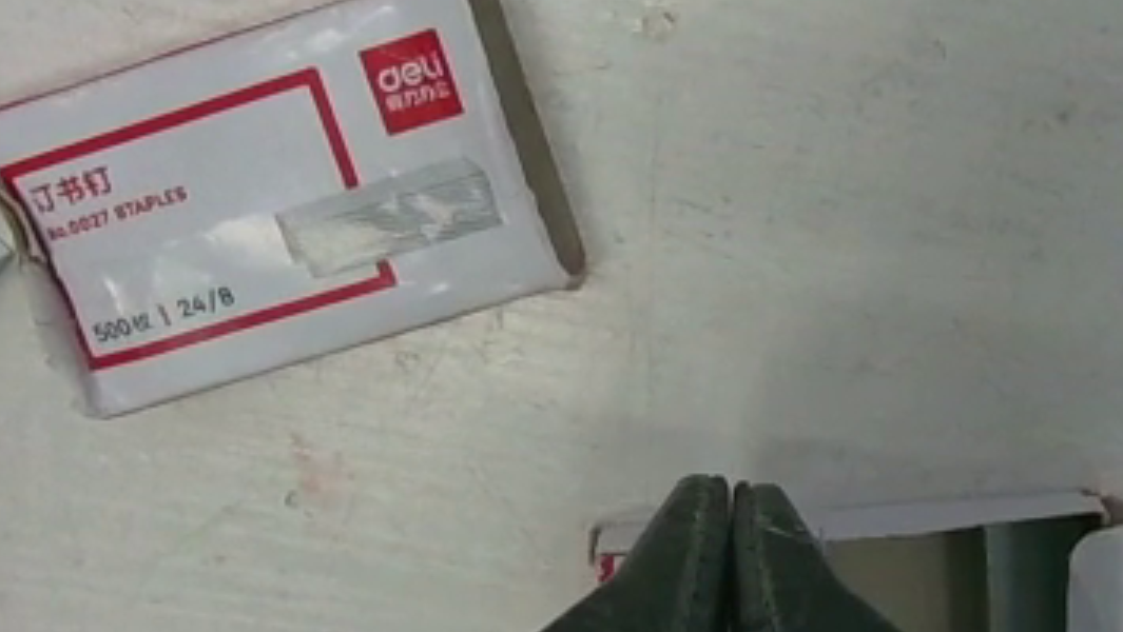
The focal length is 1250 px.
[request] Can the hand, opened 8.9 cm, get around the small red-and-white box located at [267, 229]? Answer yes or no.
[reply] Yes
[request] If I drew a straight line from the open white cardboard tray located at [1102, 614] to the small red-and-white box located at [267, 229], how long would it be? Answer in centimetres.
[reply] 11.7 cm
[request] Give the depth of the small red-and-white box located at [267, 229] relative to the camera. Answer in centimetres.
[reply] 14.6 cm
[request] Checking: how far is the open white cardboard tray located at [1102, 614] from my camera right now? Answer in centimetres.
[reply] 16.7 cm
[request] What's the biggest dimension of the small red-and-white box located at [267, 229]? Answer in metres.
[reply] 0.062 m
